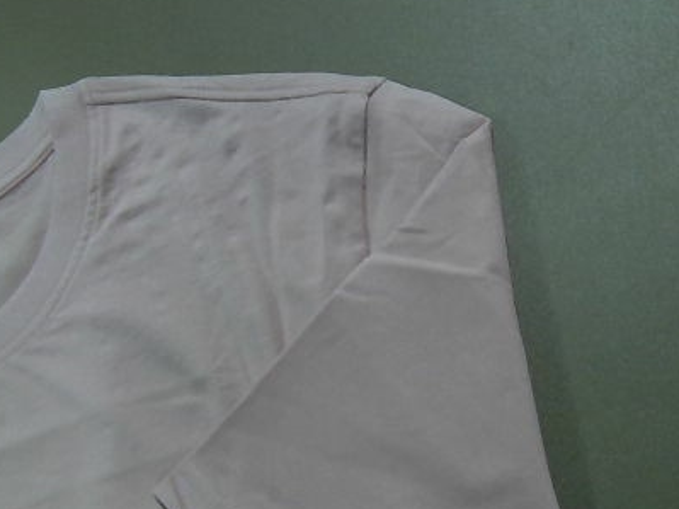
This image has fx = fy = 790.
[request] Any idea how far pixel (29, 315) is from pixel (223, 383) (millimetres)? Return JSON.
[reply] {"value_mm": 95}
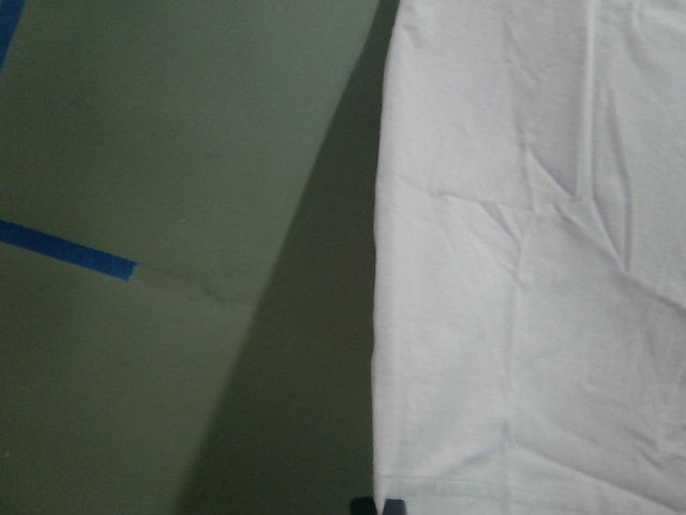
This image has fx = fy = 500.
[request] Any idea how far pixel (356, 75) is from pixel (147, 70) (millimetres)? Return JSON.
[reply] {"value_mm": 102}
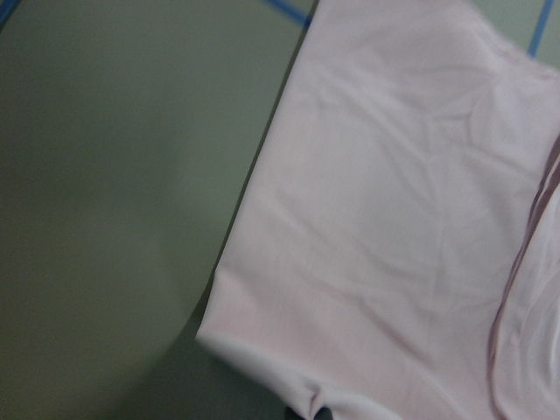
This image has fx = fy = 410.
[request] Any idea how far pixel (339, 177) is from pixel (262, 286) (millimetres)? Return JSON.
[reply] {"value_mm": 108}
